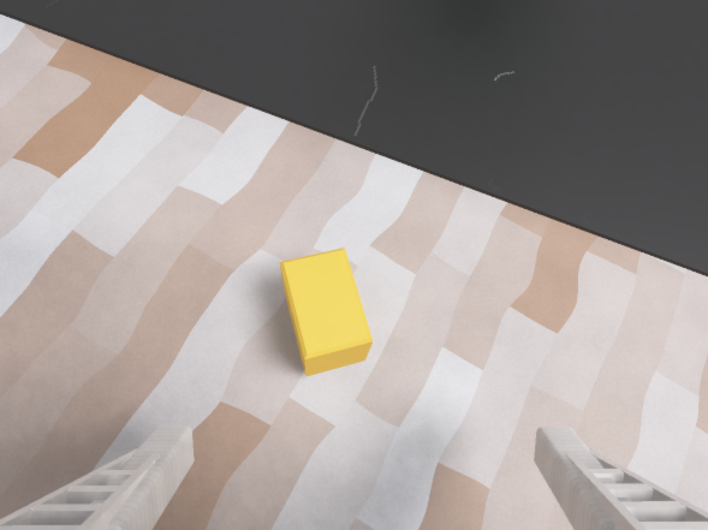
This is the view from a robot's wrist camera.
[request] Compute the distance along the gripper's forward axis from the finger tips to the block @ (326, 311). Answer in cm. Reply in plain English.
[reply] In the gripper's forward direction, the gap from the tips to the block @ (326, 311) measures 2.6 centimeters.
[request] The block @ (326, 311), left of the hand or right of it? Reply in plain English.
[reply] The side of the gripper that the block @ (326, 311) is on is the left.
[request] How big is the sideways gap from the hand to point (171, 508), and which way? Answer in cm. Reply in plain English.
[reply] Laterally, point (171, 508) lies away from the gripper tips by 5.6 centimeters to the left.
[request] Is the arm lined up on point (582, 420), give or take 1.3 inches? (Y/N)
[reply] N.
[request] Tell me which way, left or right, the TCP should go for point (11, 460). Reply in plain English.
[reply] Horizontally, point (11, 460) is offset from the gripper to the left.
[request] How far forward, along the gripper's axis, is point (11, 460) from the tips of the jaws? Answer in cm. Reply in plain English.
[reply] Along the gripper's pointing direction, point (11, 460) lies ahead of the fingertips by 2.0 centimeters.
